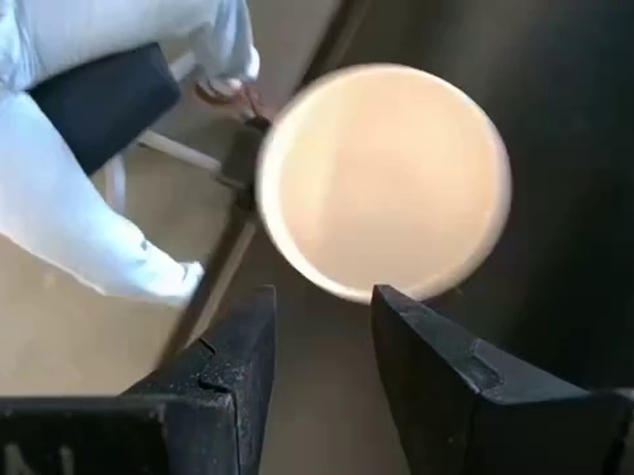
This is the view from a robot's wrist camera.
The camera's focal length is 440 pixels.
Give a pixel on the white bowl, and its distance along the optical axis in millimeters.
(386,178), 323 mm
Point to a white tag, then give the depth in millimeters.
can't see any white tag
